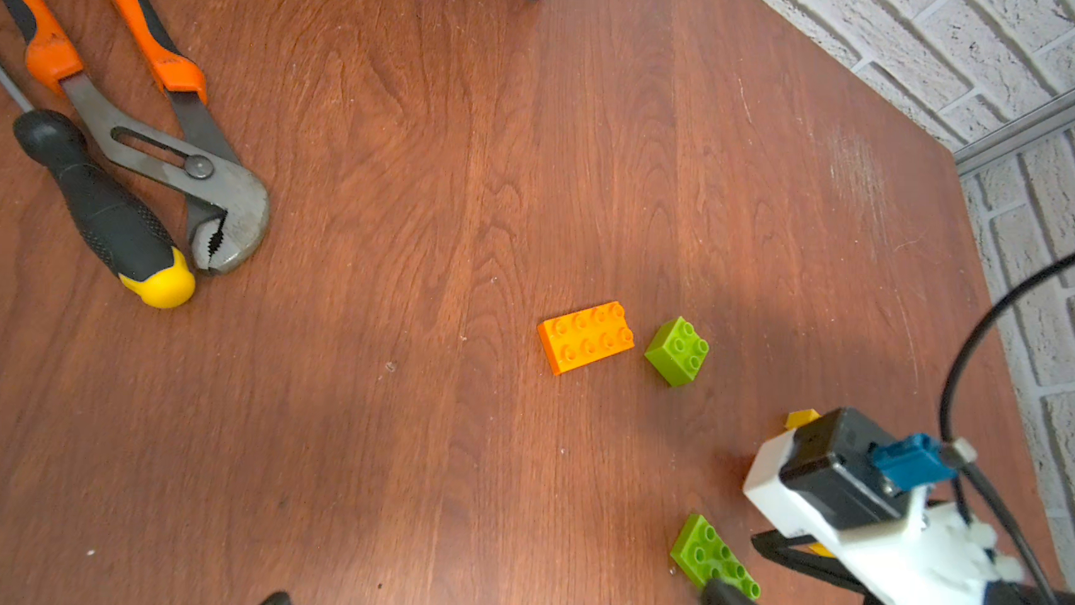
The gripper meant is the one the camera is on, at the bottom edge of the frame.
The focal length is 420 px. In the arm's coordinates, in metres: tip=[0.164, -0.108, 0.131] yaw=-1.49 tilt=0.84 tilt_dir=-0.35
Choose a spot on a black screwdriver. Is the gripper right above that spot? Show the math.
Black screwdriver: at (127, 237)
Where the gripper would land: (395, 540)
Gap right in the image: about -0.120 m
Gap up in the image: about 0.115 m
Image right, in the arm's axes = (cos(yaw), sin(yaw)) = (cos(-1.49), sin(-1.49)) = (0.081, -0.997)
Image up, in the arm's axes = (-sin(yaw), cos(yaw)) = (0.997, 0.081)
Move = gap right * image right + gap up * image up = -0.120 * (0.081, -0.997) + 0.115 * (0.997, 0.081) = (0.105, 0.129) m
Target = tip + move = (0.164, -0.108) + (0.105, 0.129) = (0.269, 0.021) m
Distance to move = sqrt(0.105^2 + 0.129^2) = 0.166 m
Lined up (within 0.02 m)? 0.166 >= 0.02, so no
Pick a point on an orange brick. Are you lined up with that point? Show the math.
Orange brick: at (589, 335)
Where the gripper would land: (395, 540)
Gap right in the image: about 0.117 m
Gap up in the image: about 0.114 m
Image right, in the arm's axes = (cos(yaw), sin(yaw)) = (cos(-1.49), sin(-1.49)) = (0.081, -0.997)
Image up, in the arm's axes = (-sin(yaw), cos(yaw)) = (0.997, 0.081)
Move = gap right * image right + gap up * image up = 0.117 * (0.081, -0.997) + 0.114 * (0.997, 0.081) = (0.123, -0.107) m
Target = tip + move = (0.164, -0.108) + (0.123, -0.107) = (0.287, -0.215) m
Distance to move = sqrt(0.123^2 + (-0.107)^2) = 0.163 m
Lined up (within 0.02 m)? 0.163 >= 0.02, so no
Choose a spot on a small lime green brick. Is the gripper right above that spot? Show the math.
Small lime green brick: at (677, 351)
Where the gripper would land: (395, 540)
Gap right in the image: about 0.180 m
Gap up in the image: about 0.108 m
Image right, in the arm's axes = (cos(yaw), sin(yaw)) = (cos(-1.49), sin(-1.49)) = (0.081, -0.997)
Image up, in the arm's axes = (-sin(yaw), cos(yaw)) = (0.997, 0.081)
Move = gap right * image right + gap up * image up = 0.180 * (0.081, -0.997) + 0.108 * (0.997, 0.081) = (0.122, -0.171) m
Target = tip + move = (0.164, -0.108) + (0.122, -0.171) = (0.286, -0.279) m
Distance to move = sqrt(0.122^2 + (-0.171)^2) = 0.210 m
Lined up (within 0.02 m)? 0.210 >= 0.02, so no
